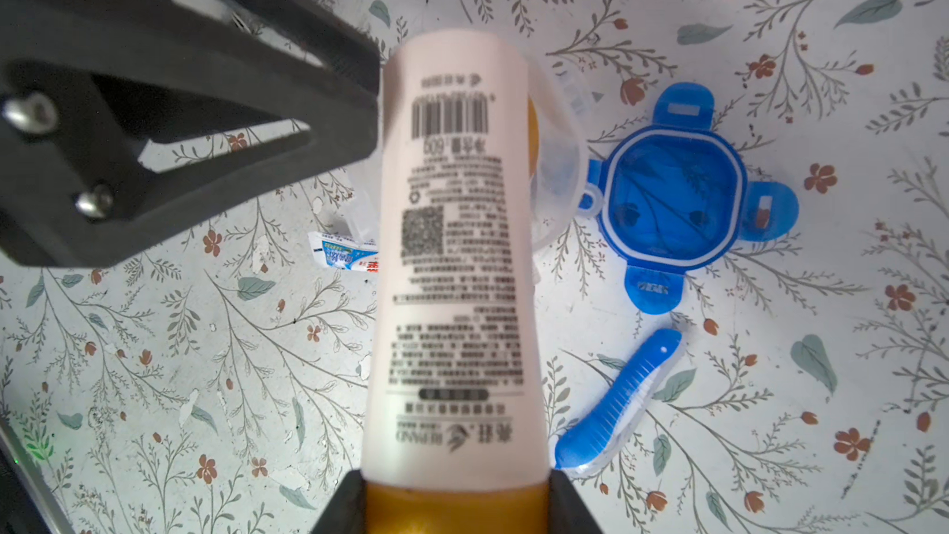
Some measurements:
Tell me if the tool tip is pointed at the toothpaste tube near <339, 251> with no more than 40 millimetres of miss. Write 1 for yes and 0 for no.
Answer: 0
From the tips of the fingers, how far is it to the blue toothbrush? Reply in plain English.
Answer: Close to 165 millimetres.
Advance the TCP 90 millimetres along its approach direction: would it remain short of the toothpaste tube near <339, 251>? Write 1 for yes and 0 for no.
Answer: 1
